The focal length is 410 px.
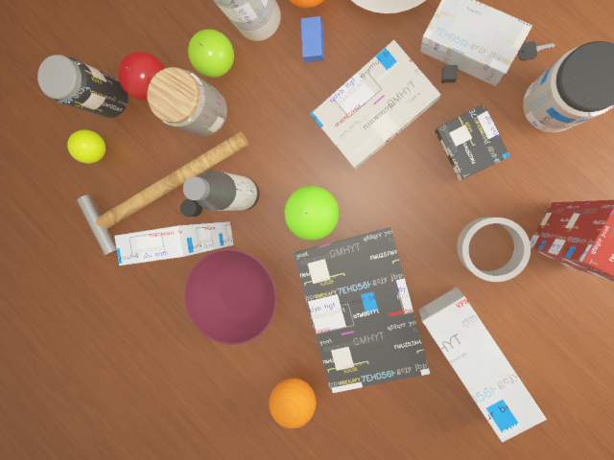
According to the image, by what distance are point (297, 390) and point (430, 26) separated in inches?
22.58

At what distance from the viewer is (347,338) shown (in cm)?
64.3

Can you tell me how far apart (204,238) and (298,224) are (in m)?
0.14

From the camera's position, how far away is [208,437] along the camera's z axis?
2.417 ft

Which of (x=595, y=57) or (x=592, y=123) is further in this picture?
(x=592, y=123)

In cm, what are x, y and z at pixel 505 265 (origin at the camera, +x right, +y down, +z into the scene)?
(30.4, 5.5, 62.1)

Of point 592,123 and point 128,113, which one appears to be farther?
point 128,113

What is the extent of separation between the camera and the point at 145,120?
0.73m

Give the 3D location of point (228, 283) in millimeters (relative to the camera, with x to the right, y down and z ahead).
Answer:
(-134, 91, 710)

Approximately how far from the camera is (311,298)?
0.65 m

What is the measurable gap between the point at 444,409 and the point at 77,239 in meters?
0.70

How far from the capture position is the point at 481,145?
0.60 m

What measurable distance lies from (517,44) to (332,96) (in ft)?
0.87

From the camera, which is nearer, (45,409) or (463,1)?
(463,1)

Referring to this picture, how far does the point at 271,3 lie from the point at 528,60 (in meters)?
0.39

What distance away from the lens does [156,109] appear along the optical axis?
23.83 inches

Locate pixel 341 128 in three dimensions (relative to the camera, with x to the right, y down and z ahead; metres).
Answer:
(0.053, -0.156, 0.634)

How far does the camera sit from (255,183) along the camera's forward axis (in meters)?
0.69

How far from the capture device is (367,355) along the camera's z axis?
63.8 centimetres

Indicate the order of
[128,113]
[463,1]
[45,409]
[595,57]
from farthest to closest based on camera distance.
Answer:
[45,409] → [128,113] → [463,1] → [595,57]

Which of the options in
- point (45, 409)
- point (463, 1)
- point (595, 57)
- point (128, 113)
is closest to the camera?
point (595, 57)

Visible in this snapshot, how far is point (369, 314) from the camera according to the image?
635mm

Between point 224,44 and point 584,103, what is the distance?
0.50 m
